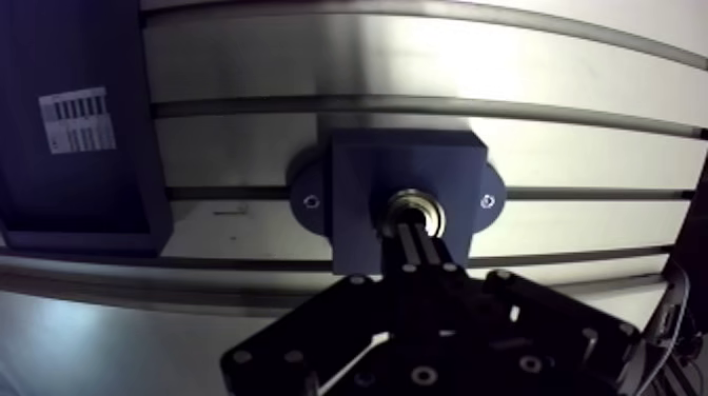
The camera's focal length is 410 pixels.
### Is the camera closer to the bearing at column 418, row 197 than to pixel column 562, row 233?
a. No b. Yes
b.

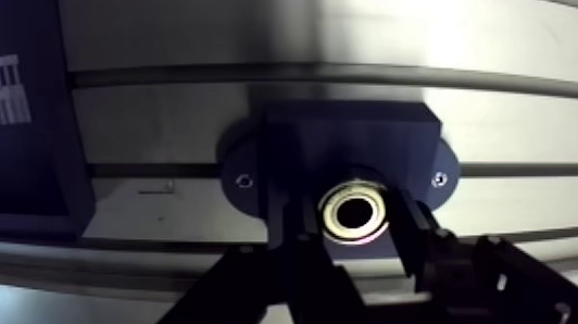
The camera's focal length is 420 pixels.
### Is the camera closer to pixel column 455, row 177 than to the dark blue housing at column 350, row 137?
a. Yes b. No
b.

